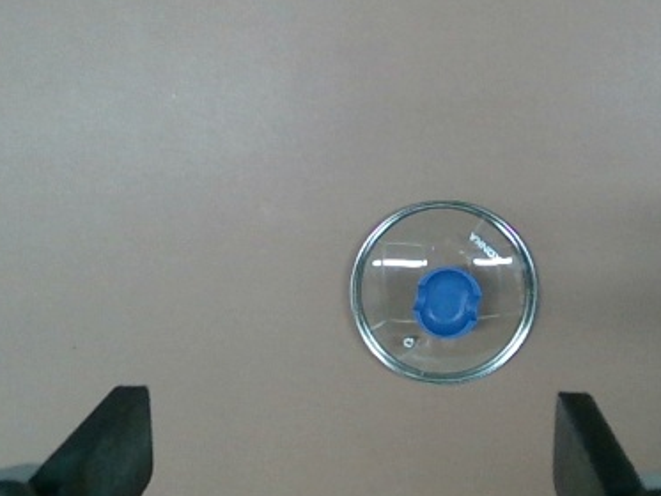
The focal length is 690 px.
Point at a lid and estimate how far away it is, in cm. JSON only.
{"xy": [445, 275], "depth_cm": 59.7}
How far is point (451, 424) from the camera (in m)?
0.648
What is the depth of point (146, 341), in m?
0.652
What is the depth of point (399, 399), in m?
0.649
